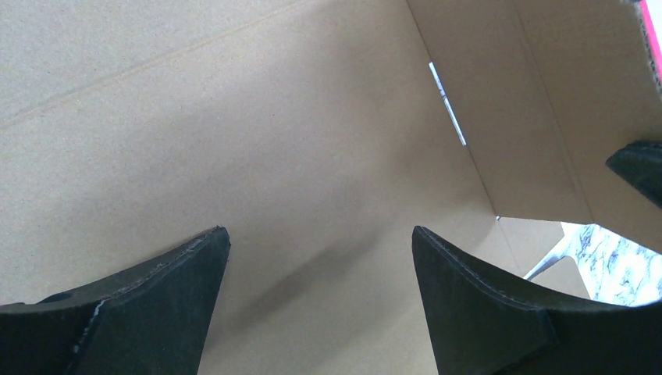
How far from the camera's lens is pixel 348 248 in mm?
185

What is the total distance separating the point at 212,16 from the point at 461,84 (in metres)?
0.143

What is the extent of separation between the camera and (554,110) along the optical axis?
0.518ft

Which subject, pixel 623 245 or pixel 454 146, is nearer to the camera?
pixel 454 146

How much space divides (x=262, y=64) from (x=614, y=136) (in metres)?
0.157

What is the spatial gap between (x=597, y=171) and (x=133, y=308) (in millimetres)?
187

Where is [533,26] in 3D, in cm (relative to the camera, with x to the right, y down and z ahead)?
(8.9, -7.3, 14.9)

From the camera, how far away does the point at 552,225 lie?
0.927 feet

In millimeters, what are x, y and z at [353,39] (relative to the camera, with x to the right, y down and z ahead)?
(11, -84, 187)

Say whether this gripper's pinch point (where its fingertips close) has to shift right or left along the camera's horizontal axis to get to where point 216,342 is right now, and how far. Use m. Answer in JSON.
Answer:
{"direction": "left", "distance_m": 0.046}

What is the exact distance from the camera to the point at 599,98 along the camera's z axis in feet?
0.448

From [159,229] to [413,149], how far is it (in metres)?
0.145

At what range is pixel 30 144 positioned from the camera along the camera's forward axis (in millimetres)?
120

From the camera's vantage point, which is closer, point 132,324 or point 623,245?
point 132,324

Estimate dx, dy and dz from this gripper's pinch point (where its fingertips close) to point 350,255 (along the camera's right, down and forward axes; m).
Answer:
(0.016, 0.016, 0.036)

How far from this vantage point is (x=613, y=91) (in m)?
0.131

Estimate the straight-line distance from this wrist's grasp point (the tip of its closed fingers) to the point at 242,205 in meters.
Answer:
0.038

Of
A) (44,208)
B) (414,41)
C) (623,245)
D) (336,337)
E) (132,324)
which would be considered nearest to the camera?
(132,324)

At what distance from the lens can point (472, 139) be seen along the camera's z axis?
22.2 cm

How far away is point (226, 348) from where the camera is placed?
15.3cm

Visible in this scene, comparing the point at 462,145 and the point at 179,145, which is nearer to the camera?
the point at 179,145

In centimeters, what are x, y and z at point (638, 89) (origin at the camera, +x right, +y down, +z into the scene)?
(11.3, -3.8, 12.4)

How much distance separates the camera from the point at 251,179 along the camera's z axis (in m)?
0.159

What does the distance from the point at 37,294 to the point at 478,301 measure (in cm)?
14.8

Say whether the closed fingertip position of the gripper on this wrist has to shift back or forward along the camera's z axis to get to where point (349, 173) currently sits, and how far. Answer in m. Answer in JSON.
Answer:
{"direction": "forward", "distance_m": 0.036}

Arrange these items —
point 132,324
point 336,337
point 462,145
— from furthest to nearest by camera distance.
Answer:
point 462,145 > point 336,337 > point 132,324

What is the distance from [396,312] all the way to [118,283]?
15.6cm
